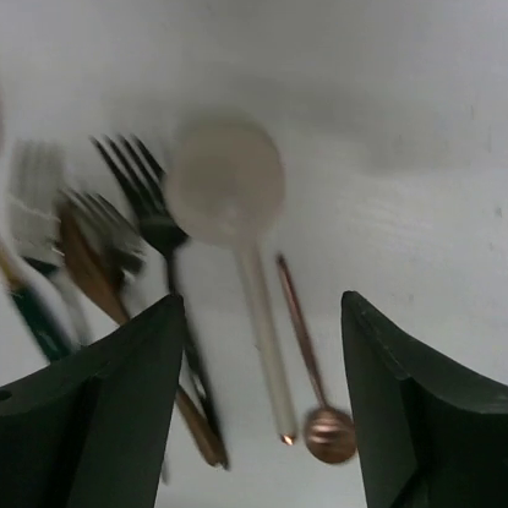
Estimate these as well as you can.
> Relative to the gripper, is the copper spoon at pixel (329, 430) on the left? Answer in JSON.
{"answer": false}
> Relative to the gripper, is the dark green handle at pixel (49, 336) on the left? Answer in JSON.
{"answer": true}
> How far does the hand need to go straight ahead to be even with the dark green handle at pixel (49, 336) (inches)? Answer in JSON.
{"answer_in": 1.9}
